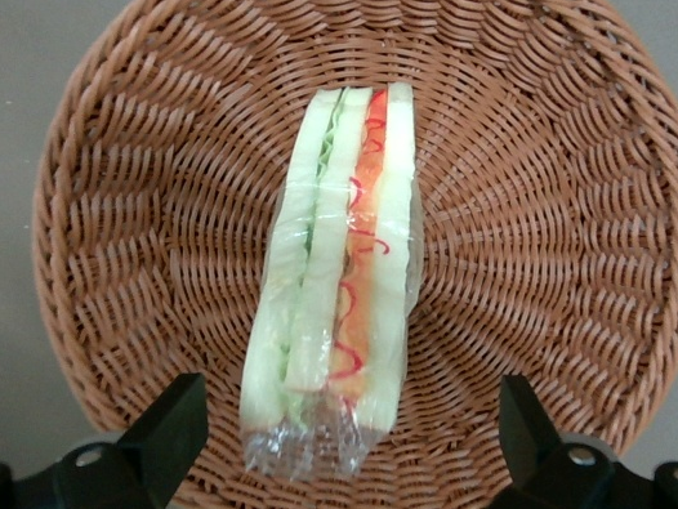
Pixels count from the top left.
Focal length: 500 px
Q1. Should a centred tool travel away from or towards the left side of the frame to grab the basket at (557, 166)?
A1. away from

Q2. If we cropped this photo down to only its left half, would the part of the basket at (557, 166) still be in it?
A2. no

